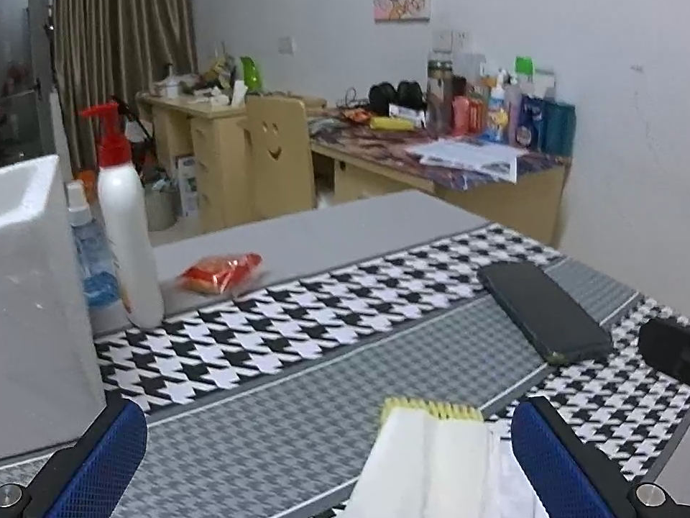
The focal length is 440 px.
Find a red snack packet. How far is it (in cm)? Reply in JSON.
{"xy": [214, 275], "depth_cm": 42.7}
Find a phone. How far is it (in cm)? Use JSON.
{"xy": [558, 327], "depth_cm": 35.6}
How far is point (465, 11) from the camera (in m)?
1.20
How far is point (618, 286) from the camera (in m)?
0.44
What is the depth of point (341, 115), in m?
1.39
